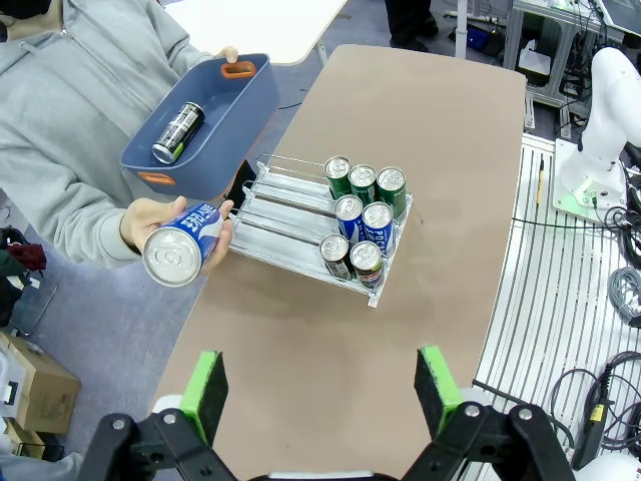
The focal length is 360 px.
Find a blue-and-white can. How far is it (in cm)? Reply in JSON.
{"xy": [377, 214], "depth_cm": 60.3}
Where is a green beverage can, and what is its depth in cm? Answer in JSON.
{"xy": [391, 180], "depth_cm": 62.7}
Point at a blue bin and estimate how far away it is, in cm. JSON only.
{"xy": [207, 159], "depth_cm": 53.6}
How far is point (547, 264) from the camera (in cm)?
76.4
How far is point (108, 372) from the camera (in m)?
1.69
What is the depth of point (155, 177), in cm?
55.8
